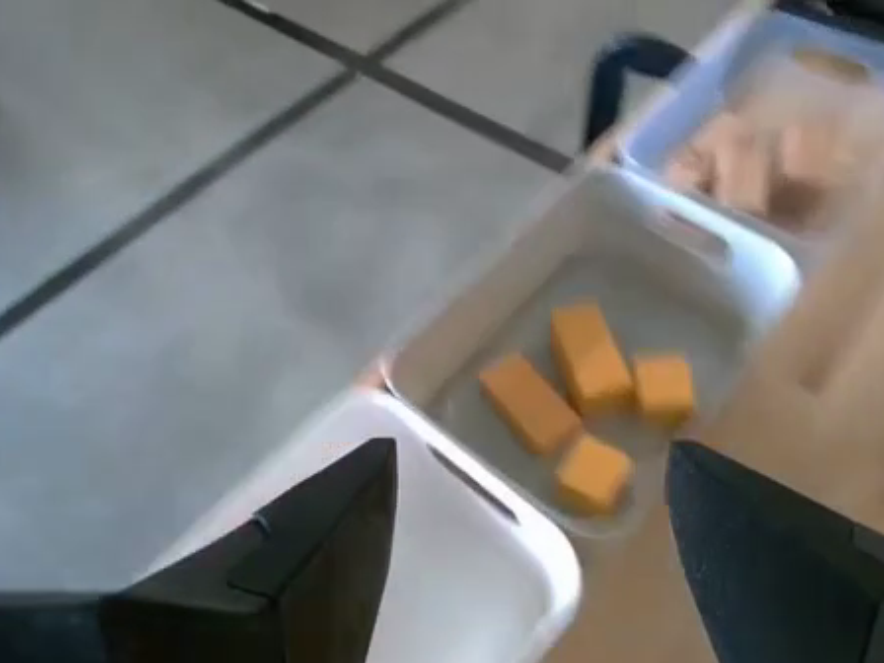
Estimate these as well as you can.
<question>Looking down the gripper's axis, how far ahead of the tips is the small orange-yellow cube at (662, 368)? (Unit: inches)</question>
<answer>Looks like 9.4 inches.</answer>
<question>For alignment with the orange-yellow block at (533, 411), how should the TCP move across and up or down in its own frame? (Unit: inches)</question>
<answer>Move 0.7 inches right and 3.7 inches down.</answer>
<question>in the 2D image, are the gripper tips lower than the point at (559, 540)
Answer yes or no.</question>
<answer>No.</answer>
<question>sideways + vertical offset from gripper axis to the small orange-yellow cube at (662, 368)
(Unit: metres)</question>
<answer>You'd move 0.089 metres right and 0.071 metres down.</answer>
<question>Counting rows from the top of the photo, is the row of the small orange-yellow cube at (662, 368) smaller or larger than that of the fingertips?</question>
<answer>The row number is smaller for the small orange-yellow cube at (662, 368).</answer>
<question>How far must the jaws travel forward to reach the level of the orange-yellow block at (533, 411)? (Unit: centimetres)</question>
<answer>Around 23.4 centimetres forward.</answer>
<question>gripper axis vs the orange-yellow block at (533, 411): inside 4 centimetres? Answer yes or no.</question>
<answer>no</answer>
